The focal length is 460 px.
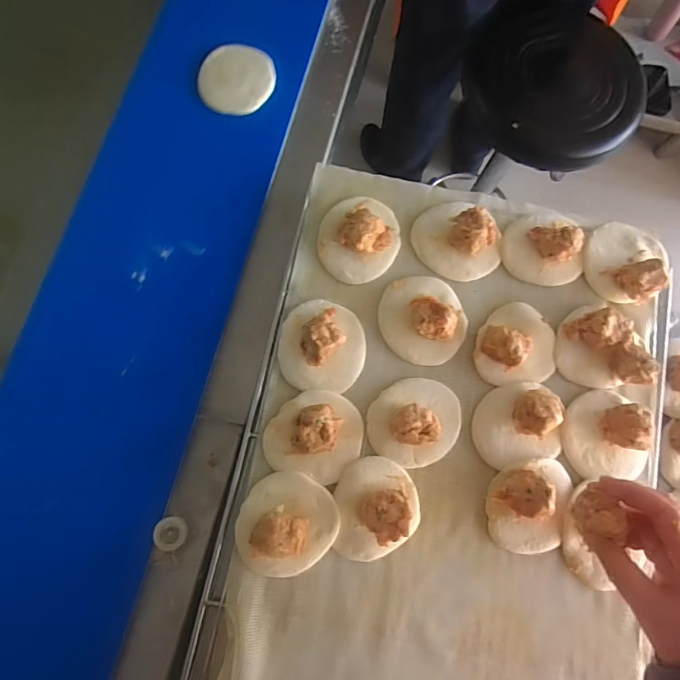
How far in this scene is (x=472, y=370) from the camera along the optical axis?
467mm

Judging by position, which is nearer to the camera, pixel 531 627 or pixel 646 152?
pixel 531 627

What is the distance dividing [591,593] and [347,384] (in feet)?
0.966

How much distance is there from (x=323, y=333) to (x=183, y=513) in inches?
9.15

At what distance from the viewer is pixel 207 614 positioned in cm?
40.9

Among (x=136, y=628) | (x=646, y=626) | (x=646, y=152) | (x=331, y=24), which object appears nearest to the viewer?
(x=646, y=626)

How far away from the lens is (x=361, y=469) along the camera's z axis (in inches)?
16.75

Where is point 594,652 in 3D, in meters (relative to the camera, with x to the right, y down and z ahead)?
(0.230, 0.281, 0.411)

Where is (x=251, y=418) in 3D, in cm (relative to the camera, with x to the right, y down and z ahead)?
(-8.7, 7.7, 44.8)

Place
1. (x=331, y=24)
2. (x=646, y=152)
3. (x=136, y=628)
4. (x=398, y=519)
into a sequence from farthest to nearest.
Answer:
(x=646, y=152), (x=331, y=24), (x=136, y=628), (x=398, y=519)

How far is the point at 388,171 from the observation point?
131.6cm

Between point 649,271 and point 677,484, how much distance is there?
9.81 inches

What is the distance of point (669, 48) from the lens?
55.23 inches

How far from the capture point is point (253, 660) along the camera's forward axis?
39.9 centimetres

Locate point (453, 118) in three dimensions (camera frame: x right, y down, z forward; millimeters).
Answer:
(319, -623, 1282)

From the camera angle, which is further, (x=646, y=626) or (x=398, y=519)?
(x=398, y=519)

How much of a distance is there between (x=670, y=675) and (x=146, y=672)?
43.3 centimetres

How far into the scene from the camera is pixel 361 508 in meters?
0.404

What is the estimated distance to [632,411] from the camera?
1.408ft

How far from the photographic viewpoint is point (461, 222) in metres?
0.469

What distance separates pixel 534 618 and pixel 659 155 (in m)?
1.659

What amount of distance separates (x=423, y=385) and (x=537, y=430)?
0.112m
